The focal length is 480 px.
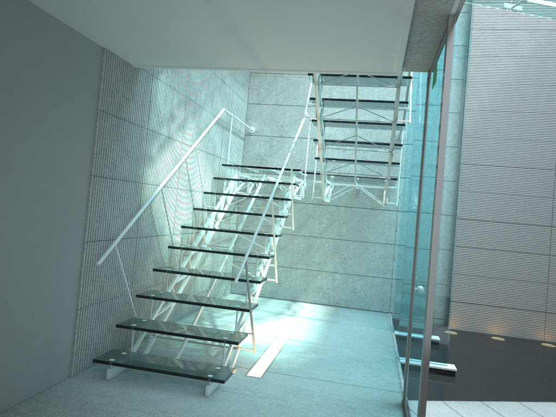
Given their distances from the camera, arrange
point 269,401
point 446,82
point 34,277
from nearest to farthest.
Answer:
point 446,82 < point 34,277 < point 269,401

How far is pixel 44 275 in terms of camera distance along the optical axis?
258 cm

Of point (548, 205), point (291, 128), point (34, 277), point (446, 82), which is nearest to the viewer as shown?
point (446, 82)

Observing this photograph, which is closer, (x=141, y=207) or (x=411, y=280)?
(x=411, y=280)

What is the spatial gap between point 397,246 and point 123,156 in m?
2.95

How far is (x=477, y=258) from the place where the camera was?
5372mm

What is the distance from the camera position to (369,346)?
13.7 feet

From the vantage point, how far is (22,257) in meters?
2.41

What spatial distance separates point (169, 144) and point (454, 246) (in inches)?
96.0

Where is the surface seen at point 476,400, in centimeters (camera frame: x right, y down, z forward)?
(134, 141, 325)

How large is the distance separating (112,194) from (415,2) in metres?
2.18

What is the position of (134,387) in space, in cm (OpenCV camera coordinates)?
(-84, 114, 280)

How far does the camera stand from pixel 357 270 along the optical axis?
19.0ft

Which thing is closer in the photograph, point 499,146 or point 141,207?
point 141,207

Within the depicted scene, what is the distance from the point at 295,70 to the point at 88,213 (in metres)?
1.56

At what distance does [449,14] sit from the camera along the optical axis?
2.16 meters

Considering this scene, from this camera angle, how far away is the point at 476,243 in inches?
212

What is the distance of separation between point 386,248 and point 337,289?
2.53 feet

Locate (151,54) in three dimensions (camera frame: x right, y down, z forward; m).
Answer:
(-0.79, -0.86, 3.01)

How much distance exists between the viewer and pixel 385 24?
2.22 meters

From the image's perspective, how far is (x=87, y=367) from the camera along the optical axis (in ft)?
9.97

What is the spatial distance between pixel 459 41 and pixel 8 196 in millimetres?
3408

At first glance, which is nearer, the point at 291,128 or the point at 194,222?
the point at 194,222
